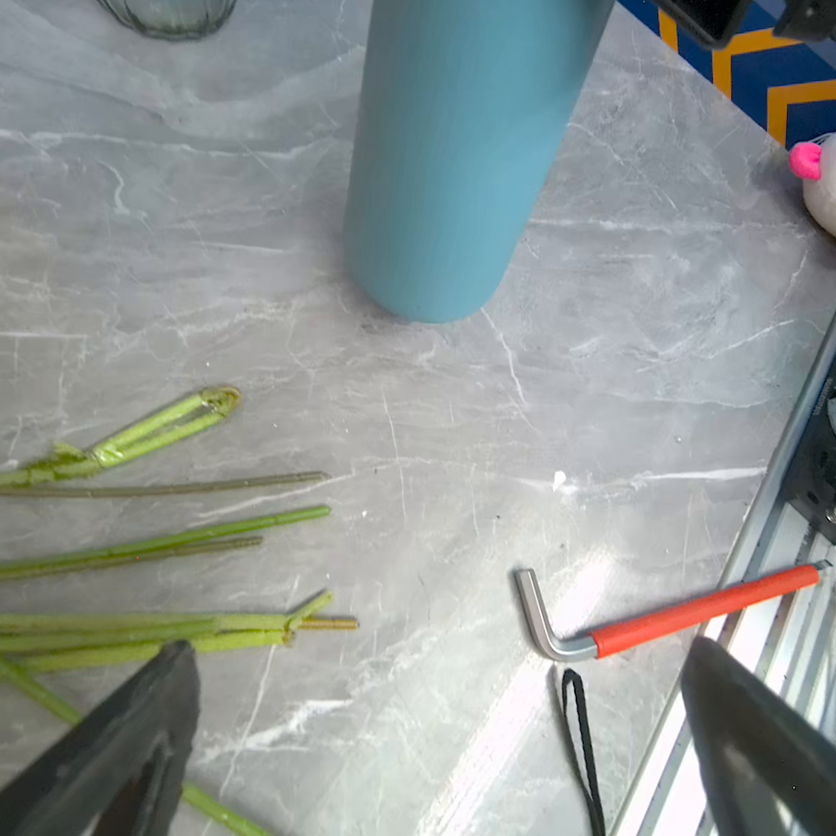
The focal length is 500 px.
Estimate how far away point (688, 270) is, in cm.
42.8
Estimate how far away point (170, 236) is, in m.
0.31
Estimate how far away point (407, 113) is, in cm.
19.3
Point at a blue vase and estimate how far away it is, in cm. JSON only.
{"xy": [488, 19], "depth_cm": 16.1}
